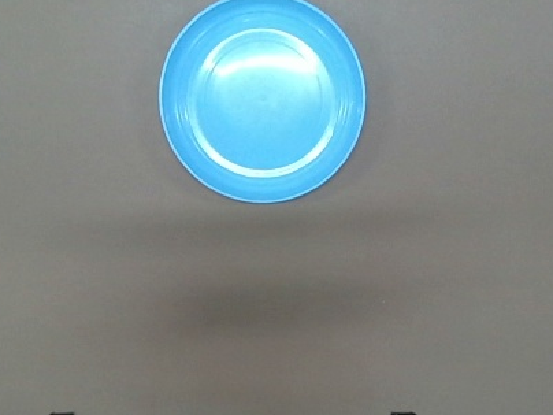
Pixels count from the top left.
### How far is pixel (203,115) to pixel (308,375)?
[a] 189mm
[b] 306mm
[b] 306mm

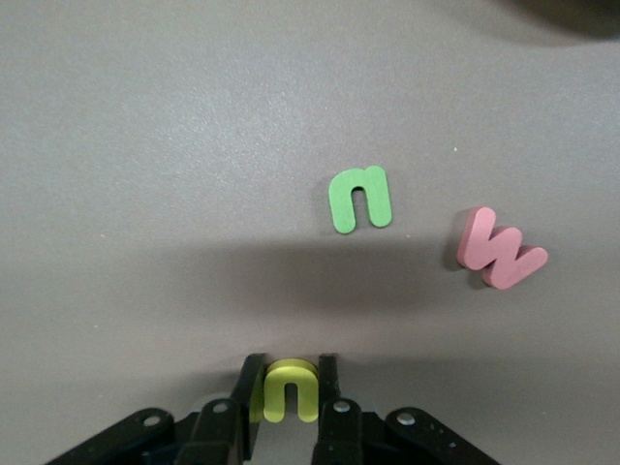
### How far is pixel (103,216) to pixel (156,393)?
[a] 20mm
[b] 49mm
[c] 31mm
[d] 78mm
[d] 78mm

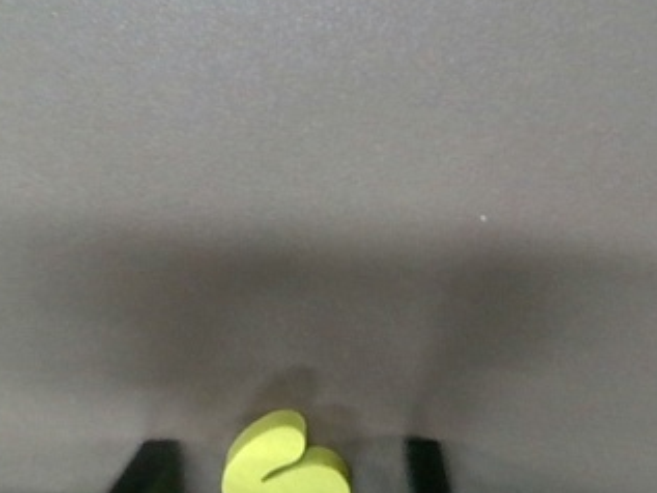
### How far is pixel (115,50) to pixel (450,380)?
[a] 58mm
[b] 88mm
[b] 88mm

